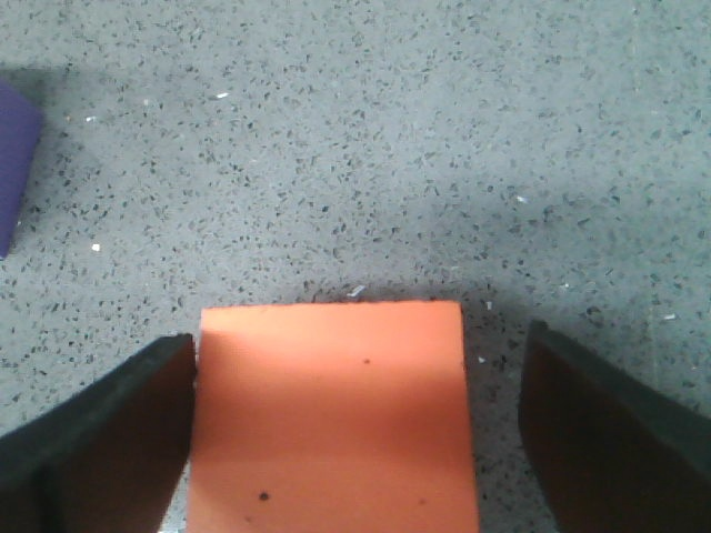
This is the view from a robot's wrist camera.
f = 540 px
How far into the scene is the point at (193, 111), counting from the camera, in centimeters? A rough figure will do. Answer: 21
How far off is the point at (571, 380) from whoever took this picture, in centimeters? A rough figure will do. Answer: 9
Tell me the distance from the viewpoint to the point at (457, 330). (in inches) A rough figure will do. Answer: 5
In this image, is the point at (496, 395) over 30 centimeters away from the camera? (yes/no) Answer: No.
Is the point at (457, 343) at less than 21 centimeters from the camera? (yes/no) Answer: Yes.
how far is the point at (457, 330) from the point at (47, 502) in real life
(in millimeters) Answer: 81
